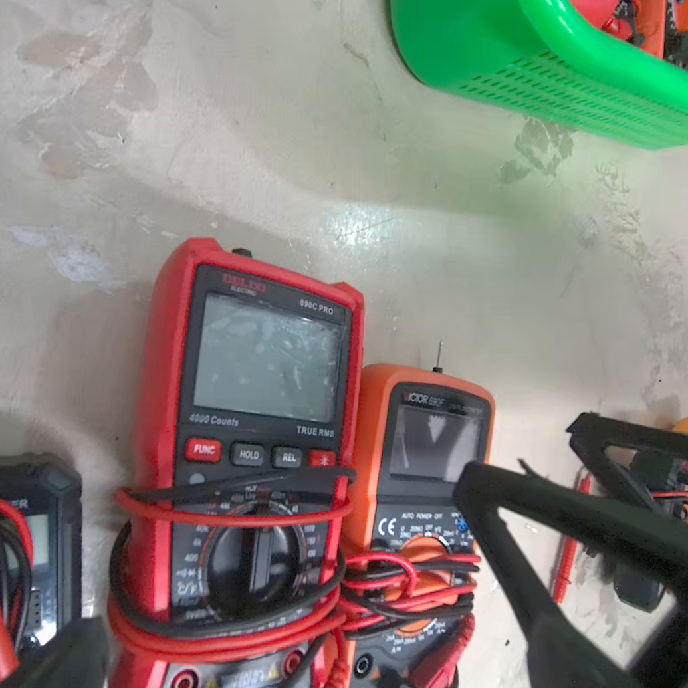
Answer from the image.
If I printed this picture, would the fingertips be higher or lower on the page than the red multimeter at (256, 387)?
lower
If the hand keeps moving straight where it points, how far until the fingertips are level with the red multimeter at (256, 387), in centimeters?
8.0 cm
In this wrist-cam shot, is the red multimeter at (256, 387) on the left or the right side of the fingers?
left
